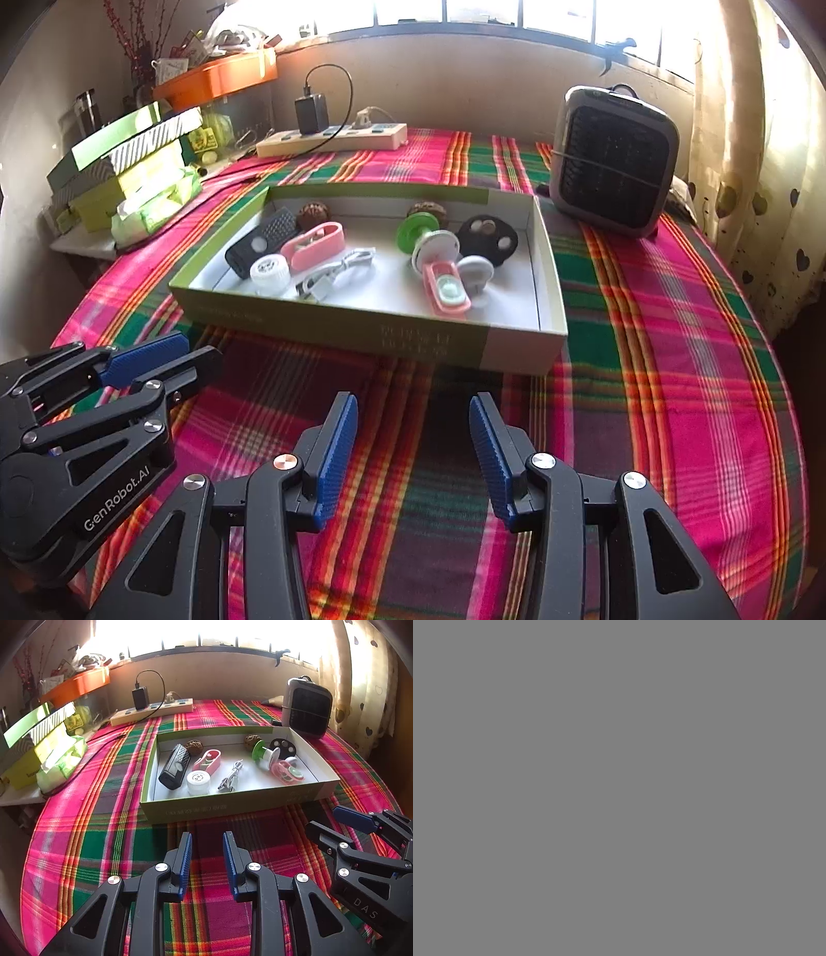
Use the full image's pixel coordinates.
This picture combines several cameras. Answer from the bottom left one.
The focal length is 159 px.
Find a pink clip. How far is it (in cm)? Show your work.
Location: (208, 760)
Edge pixels: (199, 758), (220, 764)
Size in the image = √((220 - 199)² + (764 - 758)²) = 22 px
True size ≈ 3.0 cm
Distance from the camera = focal length × true size / size in the image = 159 × 3.0 / 22 = 21.7 cm
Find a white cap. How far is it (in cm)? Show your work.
Location: (198, 781)
Edge pixels: (186, 783), (210, 781)
Size in the image = √((210 - 186)² + (783 - 781)²) = 24 px
True size ≈ 2.6 cm
Distance from the camera = focal length × true size / size in the image = 159 × 2.6 / 24 = 17.2 cm
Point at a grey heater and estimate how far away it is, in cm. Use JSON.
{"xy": [307, 710], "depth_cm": 25.1}
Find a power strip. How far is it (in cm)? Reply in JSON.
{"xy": [151, 708], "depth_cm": 38.1}
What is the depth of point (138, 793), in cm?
19.4
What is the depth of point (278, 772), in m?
0.200
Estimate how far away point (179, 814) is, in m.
0.152
